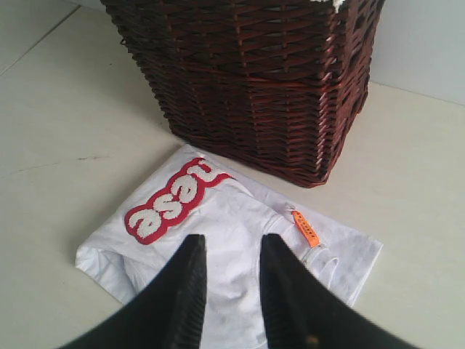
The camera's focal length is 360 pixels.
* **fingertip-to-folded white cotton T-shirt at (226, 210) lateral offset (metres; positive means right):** -0.003
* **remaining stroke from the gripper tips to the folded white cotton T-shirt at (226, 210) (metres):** 0.352
